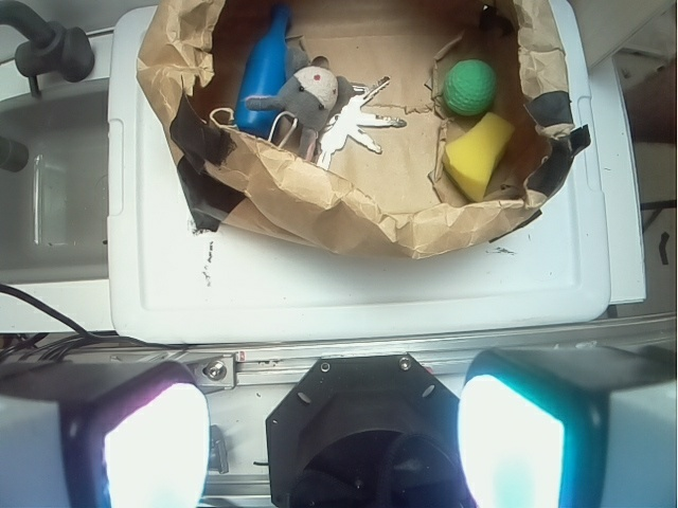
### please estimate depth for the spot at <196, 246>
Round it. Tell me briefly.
The camera is 0.28 meters from the spot at <196, 246>.

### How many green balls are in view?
There is one green ball.

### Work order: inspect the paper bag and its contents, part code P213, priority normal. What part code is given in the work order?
Part code P213

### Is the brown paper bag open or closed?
The paper bag is open.

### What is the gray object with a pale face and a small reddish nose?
It is a gray stuffed animal toy.

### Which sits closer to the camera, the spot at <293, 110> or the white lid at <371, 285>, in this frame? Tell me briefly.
The spot at <293, 110>.

